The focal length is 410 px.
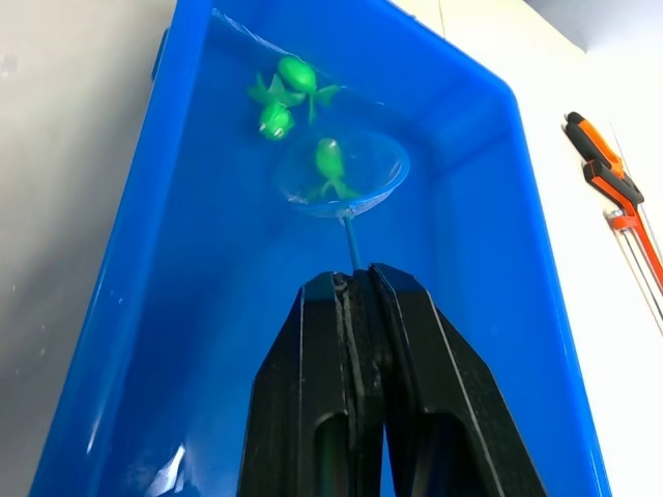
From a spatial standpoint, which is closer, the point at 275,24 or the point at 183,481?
the point at 183,481

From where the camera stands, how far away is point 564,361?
181 millimetres

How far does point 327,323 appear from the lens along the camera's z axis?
66 mm

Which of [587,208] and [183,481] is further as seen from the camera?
[587,208]

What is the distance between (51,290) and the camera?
0.140m

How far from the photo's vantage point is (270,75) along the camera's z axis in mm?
216

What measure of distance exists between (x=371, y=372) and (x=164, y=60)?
121 millimetres

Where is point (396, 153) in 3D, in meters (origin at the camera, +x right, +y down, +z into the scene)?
(0.035, -0.050, 0.218)

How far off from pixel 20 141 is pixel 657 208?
0.661 m

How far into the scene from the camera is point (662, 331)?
39.9 centimetres

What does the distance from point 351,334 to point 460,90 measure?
0.223 metres

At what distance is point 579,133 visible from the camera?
463 mm

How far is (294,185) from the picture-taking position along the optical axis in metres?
0.194

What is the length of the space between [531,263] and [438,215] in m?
0.067

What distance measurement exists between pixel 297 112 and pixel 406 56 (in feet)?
0.237

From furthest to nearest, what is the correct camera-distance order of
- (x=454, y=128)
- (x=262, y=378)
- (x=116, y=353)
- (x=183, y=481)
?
(x=454, y=128)
(x=183, y=481)
(x=116, y=353)
(x=262, y=378)

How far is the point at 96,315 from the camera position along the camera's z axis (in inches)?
3.53

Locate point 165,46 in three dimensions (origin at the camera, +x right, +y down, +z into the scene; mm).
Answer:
(-56, -67, 135)

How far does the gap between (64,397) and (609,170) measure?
0.536 m

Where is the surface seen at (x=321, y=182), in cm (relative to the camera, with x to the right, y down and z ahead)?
(-0.5, -3.2, 20.3)

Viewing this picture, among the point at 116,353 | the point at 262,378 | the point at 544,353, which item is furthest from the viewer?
the point at 544,353

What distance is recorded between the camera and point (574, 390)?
176 millimetres

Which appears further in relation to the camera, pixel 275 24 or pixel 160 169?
pixel 275 24
